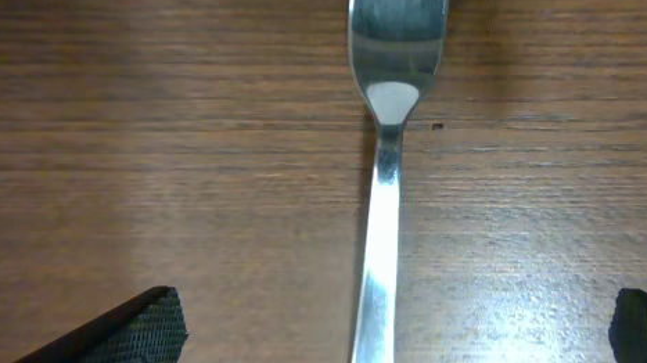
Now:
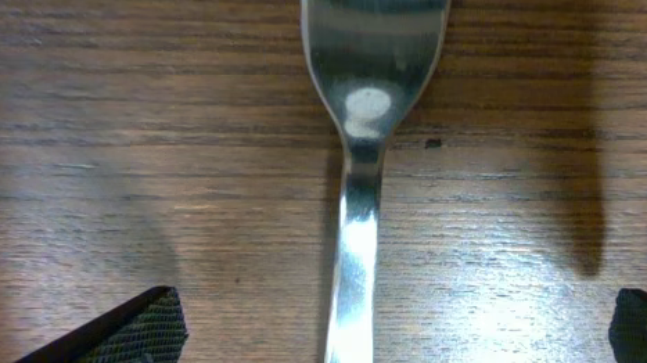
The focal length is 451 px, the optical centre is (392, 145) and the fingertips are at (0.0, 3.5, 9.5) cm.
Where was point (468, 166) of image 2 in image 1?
[463, 143]
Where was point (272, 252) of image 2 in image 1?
[322, 210]
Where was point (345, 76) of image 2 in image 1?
[377, 81]
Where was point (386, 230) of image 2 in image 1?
[406, 192]
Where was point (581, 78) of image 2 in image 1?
[538, 79]
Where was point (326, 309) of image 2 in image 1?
[361, 256]
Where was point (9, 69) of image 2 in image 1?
[152, 80]
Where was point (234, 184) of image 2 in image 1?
[298, 158]
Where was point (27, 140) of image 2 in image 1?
[155, 128]
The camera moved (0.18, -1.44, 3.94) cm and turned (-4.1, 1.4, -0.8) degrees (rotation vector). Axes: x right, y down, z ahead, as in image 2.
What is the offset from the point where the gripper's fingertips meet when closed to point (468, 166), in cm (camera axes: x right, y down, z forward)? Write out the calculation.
Match in image 1: (463, 143)
Lens distortion: small
Corrected for the turn = (463, 143) rotated by (4.1, -1.4, 0.8) degrees = (452, 112)
Disparity in y = 112 - 166 = -54 px
Pixels from centre = 112 - 145 = -33 px
Depth = (focal length · move down - pixels from centre · move ahead) / disparity = (451 · (-1.44) - (-33) · 3.94) / (-54) = (-649.44 - (-130.02)) / (-54) = -519.42 / (-54) = 9.6 cm
Right of the camera = (x - centre x) · depth / focal length = (468 - 392) · 9.6 / 451 = 1.6 cm
Down from the camera = (y - centre y) · depth / focal length = (166 - 145) · 9.6 / 451 = 0.4 cm
Offset = (right, down, depth) - fingertips = (1.6, 0.4, 9.6) - (0.0, 3.5, 9.5) = (1.6, -3.1, 0.1) cm
Between the fingers? no
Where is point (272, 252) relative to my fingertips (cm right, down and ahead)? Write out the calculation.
Match in image 1: (322, 210)
Lens distortion: small
Corrected for the turn = (322, 210) rotated by (4.1, -1.4, 0.8) degrees = (311, 176)
Disparity in y = 176 - 252 = -76 px
Pixels from centre = 176 - 145 = 31 px
Depth = (focal length · move down - pixels from centre · move ahead) / disparity = (451 · (-1.44) - 31 · 3.94) / (-76) = (-649.44 - 122.14) / (-76) = -771.58 / (-76) = 10.2 cm
Right of the camera = (x - centre x) · depth / focal length = (272 - 392) · 10.2 / 451 = -2.7 cm
Down from the camera = (y - centre y) · depth / focal length = (252 - 145) · 10.2 / 451 = 2.4 cm
Offset = (right, down, depth) - fingertips = (-2.7, 2.4, 10.2) - (0.0, 3.5, 9.5) = (-2.7, -1.1, 0.7) cm
Between the fingers? maybe
